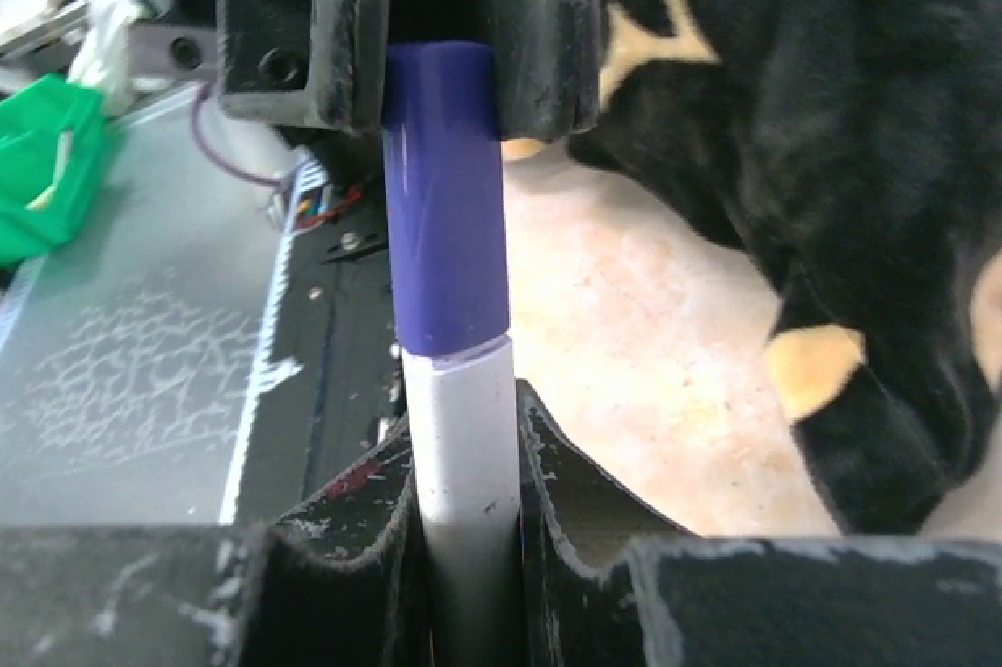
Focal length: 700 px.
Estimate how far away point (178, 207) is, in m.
0.72
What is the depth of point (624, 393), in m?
0.40
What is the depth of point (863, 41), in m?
0.26
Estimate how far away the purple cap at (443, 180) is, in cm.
7.0
